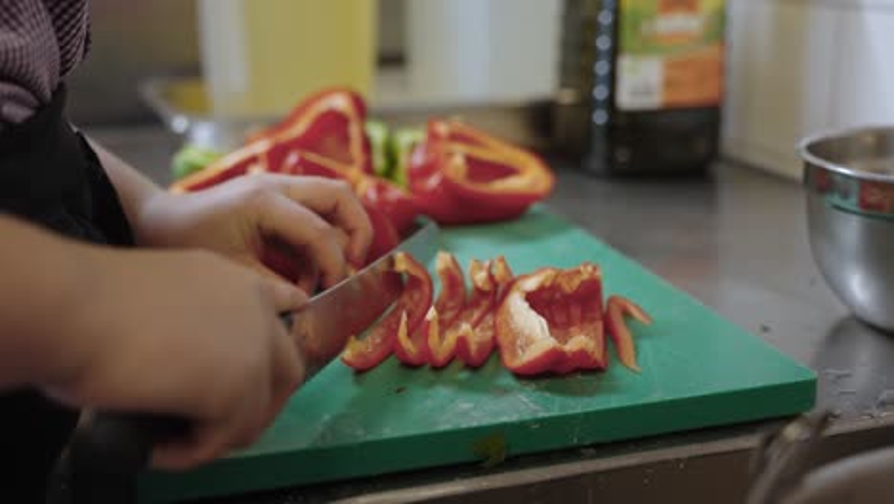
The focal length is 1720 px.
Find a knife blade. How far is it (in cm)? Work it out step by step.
Location: (354, 302)
Edges: (300, 350), (436, 228)
Size in the image = √((436 − 300)² + (350 − 228)²) = 183 px
True size ≈ 8.8 cm
Distance = focal length × true size / size in the image = 1720 × 8.8 / 183 = 82.7 cm
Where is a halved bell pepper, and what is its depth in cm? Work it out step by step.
Location: (474, 176)
Edges: (411, 165), (551, 189)
Size in the image = √((551 − 411)² + (189 − 165)²) = 142 px
True size ≈ 9.2 cm
Distance = focal length × true size / size in the image = 1720 × 9.2 / 142 = 111.4 cm
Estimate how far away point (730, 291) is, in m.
0.975
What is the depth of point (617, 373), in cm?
82.6
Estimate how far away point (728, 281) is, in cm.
99.3
